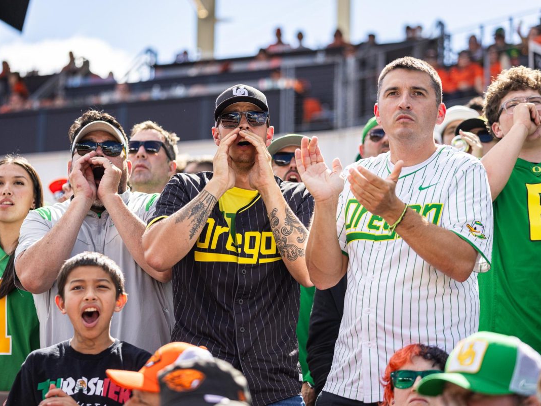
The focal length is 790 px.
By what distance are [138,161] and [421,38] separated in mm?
9073

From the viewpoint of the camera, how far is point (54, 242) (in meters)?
3.92

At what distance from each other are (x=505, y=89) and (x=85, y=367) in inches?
103

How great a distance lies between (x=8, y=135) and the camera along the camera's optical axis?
15.6 m

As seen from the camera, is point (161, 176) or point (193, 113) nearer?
point (161, 176)

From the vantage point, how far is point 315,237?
356cm

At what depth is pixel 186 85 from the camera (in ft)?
50.3

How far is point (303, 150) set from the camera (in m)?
3.79

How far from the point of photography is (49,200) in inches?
469

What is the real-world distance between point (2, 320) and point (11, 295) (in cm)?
14

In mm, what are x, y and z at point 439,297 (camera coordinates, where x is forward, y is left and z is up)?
(3336, -717, -399)

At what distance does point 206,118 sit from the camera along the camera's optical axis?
13863 mm

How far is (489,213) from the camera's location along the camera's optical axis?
3.43 meters

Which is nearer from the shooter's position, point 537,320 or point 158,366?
point 158,366

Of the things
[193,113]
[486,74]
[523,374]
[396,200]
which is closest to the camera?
[523,374]

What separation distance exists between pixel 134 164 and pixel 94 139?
1.41 m

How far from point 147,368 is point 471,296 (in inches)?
56.4

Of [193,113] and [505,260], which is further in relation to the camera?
[193,113]

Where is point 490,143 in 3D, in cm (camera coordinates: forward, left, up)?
(533, -149, 40)

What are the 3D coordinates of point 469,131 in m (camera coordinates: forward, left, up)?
(5.35, -1.35, 0.48)

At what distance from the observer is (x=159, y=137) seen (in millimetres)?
5878

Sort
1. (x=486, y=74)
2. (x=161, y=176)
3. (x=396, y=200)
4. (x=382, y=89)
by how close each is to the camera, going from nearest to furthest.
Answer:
1. (x=396, y=200)
2. (x=382, y=89)
3. (x=161, y=176)
4. (x=486, y=74)

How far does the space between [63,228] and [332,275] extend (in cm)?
139
